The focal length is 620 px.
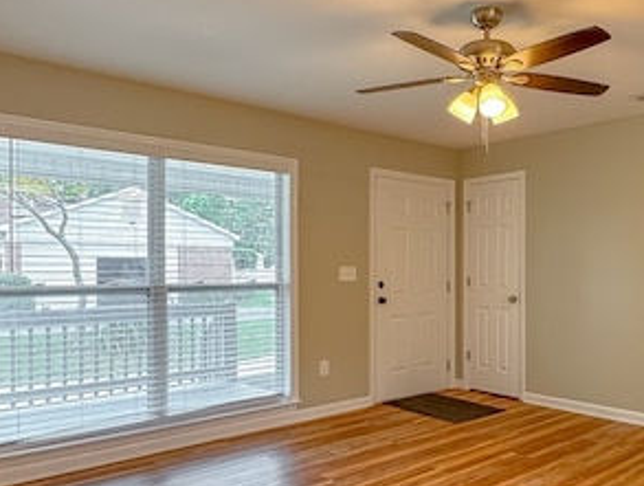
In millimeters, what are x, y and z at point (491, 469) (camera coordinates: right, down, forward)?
(1013, 1349, 3486)

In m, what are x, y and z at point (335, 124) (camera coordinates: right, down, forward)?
(0.14, -0.94, 5.06)

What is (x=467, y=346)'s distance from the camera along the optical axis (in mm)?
5867

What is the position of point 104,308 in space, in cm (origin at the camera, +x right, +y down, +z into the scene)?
(-130, 42, 404)

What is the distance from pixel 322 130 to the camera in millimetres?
5019

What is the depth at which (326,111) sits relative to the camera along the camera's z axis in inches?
185

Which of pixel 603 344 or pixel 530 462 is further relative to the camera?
pixel 603 344

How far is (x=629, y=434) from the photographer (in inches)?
161

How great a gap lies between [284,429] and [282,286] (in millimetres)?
1062

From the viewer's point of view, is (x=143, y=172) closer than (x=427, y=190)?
Yes

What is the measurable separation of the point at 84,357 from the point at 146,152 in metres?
1.33

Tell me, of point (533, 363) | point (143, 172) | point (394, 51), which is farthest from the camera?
point (533, 363)

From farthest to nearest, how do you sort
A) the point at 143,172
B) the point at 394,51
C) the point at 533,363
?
the point at 533,363
the point at 143,172
the point at 394,51

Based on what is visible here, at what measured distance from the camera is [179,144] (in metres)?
4.31

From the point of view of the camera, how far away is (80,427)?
3926 millimetres

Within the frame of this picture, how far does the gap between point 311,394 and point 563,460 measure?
6.66ft

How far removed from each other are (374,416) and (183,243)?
1980 millimetres

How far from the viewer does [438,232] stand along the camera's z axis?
5.81 metres

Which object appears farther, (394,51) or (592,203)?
(592,203)

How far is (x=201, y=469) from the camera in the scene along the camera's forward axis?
3.74m

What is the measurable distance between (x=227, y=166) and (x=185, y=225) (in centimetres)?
52

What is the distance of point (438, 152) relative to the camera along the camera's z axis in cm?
581

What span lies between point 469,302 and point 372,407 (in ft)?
4.88
